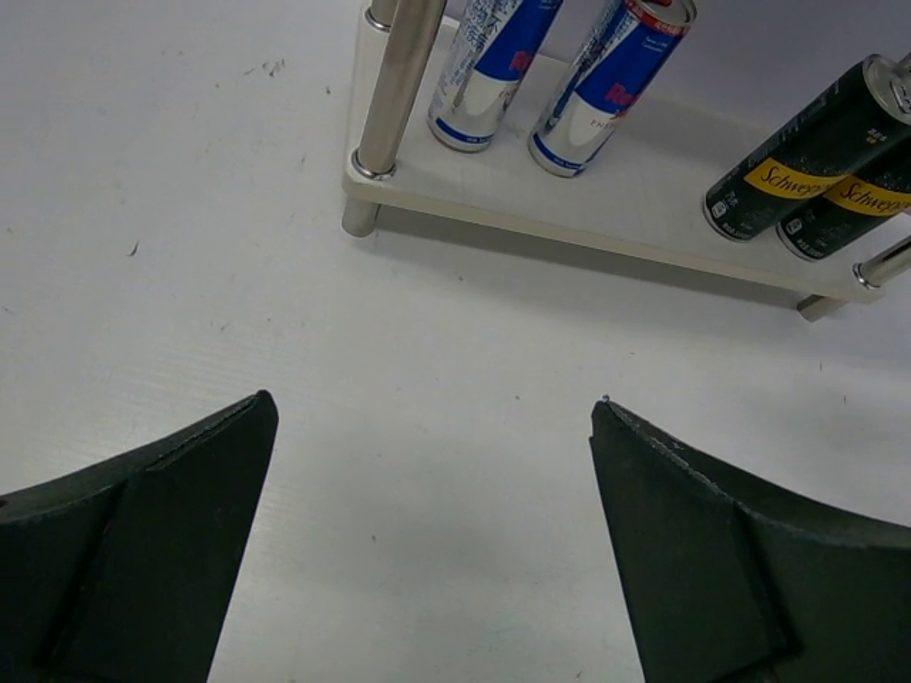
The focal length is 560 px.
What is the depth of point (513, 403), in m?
0.403
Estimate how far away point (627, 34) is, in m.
0.332
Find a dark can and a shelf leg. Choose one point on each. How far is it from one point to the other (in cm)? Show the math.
Dark can: pixel (859, 120), depth ≈ 35.0 cm
Shelf leg: pixel (893, 262), depth ≈ 48.4 cm
Offset in the image plane ≈ 14.6 cm
Depth offset = 48.4 - 35.0 = 13.4 cm
Distance = √(offset in the image plane² + depth offset²) = √(14.6² + 13.4²) = 19.8 cm
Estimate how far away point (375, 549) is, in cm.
32.8
